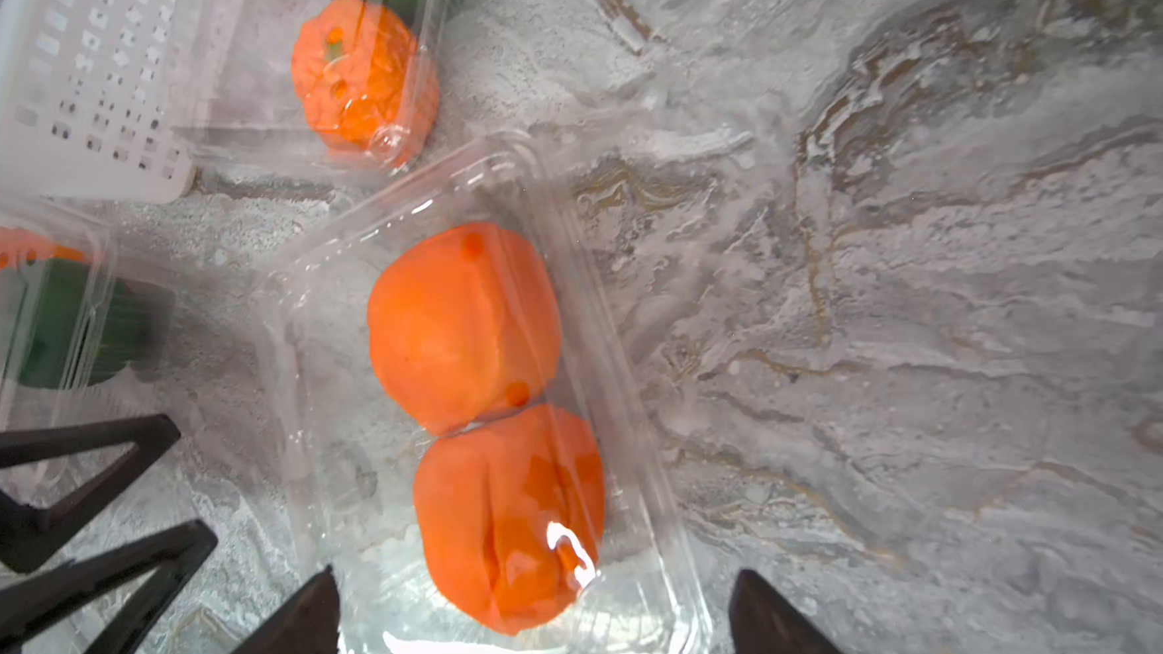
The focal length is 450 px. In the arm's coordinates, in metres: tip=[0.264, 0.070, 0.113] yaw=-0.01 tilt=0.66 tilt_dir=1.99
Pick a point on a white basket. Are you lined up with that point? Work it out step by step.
White basket: at (26, 38)
Going straight down, the gripper lands at: (577, 534)
Gap right in the image: about -0.218 m
Gap up in the image: about 0.177 m
Image right, in the arm's axes = (cos(yaw), sin(yaw)) = (cos(-0.01), sin(-0.01)) = (1.000, -0.010)
Image up, in the arm's axes = (-sin(yaw), cos(yaw)) = (0.010, 1.000)
Move = gap right * image right + gap up * image up = -0.218 * (1.000, -0.010) + 0.177 * (0.010, 1.000) = (-0.216, 0.179) m
Target = tip + move = (0.264, 0.070) + (-0.216, 0.179) = (0.048, 0.249) m
Distance to move = sqrt((-0.216)^2 + 0.179^2) = 0.281 m
Lined up (within 0.02 m)? 0.281 >= 0.02, so no
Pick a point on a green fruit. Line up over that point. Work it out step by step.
Green fruit: at (30, 297)
Going straight down, the gripper lands at: (577, 534)
Gap right in the image: about -0.265 m
Gap up in the image: about 0.085 m
Image right, in the arm's axes = (cos(yaw), sin(yaw)) = (cos(-0.01), sin(-0.01)) = (1.000, -0.010)
Image up, in the arm's axes = (-sin(yaw), cos(yaw)) = (0.010, 1.000)
Move = gap right * image right + gap up * image up = -0.265 * (1.000, -0.010) + 0.085 * (0.010, 1.000) = (-0.264, 0.088) m
Target = tip + move = (0.264, 0.070) + (-0.264, 0.088) = (0.000, 0.158) m
Distance to move = sqrt((-0.264)^2 + 0.088^2) = 0.278 m
Already lined up (within 0.02 m)? 0.278 >= 0.02, so no
